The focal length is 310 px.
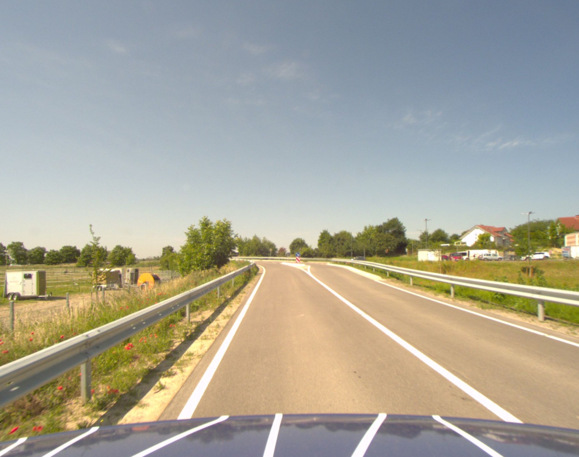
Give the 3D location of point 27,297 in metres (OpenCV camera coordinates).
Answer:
(-22.93, 5.96, 25.41)

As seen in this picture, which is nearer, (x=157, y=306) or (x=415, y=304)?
(x=157, y=306)

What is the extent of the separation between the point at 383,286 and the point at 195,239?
1370 centimetres

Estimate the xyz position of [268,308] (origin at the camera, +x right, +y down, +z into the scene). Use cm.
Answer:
(-68, 247, 926)

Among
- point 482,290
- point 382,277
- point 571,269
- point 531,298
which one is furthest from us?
point 571,269

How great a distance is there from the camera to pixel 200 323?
7634mm

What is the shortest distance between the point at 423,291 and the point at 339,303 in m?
5.87

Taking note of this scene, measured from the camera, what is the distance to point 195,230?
23129 millimetres

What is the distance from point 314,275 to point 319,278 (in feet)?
7.77

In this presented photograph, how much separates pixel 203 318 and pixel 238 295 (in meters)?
4.52

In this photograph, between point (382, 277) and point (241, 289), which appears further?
point (382, 277)

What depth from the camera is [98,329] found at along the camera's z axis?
5875 millimetres

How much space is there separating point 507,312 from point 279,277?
44.7ft

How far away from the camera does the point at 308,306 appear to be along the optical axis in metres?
9.48

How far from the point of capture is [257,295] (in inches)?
480

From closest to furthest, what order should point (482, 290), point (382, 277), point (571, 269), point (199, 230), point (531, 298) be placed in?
point (531, 298)
point (482, 290)
point (382, 277)
point (199, 230)
point (571, 269)

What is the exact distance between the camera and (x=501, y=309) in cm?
919

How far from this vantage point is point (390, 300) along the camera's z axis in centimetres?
1052

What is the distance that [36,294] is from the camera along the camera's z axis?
995 inches

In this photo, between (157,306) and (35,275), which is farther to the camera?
(35,275)

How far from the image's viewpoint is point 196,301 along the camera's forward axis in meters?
7.57

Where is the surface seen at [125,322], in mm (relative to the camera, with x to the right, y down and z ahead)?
(-3753, 2117, 6644)

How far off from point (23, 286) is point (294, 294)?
26.5 m
